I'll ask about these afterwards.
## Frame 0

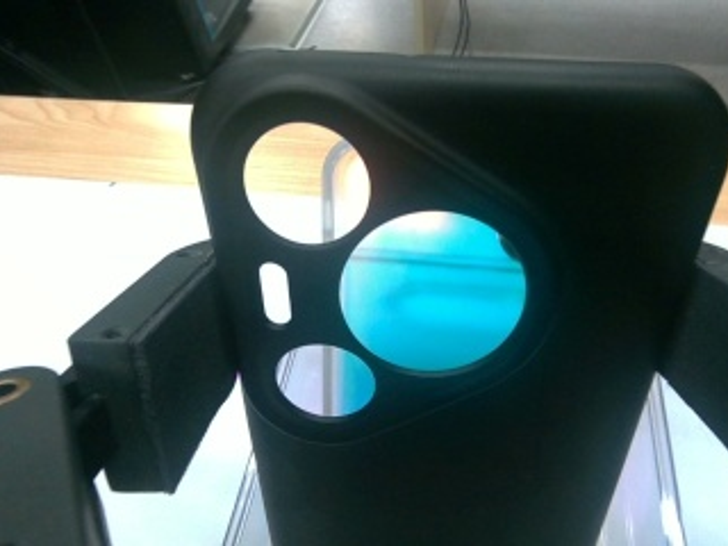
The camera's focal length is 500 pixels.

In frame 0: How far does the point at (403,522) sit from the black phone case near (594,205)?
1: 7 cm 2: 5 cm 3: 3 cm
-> 1
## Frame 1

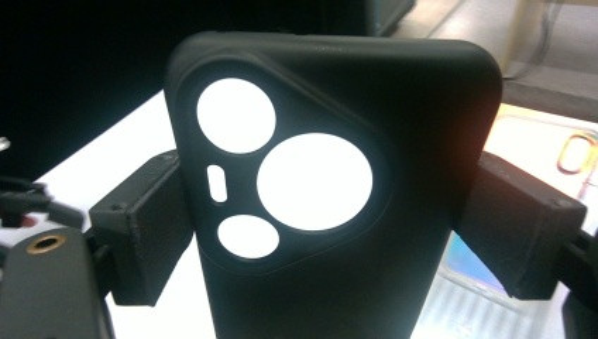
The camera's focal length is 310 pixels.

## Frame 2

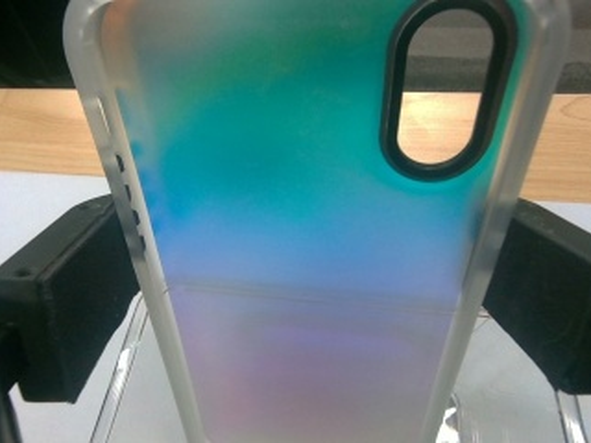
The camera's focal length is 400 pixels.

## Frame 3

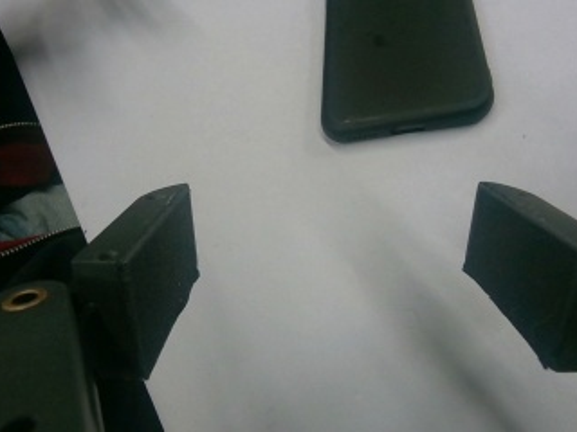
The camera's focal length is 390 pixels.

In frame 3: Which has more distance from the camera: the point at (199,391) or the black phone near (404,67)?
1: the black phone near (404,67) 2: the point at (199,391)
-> 1
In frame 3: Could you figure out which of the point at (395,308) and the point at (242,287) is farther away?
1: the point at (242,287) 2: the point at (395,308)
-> 1
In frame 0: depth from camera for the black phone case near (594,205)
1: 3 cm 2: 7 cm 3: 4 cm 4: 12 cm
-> 2
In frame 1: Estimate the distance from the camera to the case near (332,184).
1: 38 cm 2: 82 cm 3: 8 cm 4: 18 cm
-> 3
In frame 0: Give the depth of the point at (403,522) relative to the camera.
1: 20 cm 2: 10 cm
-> 2
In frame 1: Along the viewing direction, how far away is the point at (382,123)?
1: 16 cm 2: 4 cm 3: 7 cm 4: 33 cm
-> 3
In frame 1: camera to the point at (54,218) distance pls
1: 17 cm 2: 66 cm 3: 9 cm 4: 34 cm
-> 4
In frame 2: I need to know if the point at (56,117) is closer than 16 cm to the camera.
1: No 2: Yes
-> 1
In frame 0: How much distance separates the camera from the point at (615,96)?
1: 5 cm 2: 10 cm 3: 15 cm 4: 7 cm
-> 4
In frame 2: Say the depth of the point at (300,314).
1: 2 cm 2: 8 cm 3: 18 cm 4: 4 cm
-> 2
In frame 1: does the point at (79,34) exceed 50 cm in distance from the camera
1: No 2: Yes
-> 2
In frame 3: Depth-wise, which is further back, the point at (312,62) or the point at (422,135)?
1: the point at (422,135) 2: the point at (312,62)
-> 2
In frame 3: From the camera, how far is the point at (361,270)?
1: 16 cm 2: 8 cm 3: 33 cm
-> 1
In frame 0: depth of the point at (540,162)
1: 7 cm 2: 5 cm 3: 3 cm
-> 1
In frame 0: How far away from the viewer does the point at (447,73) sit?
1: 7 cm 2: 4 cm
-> 1
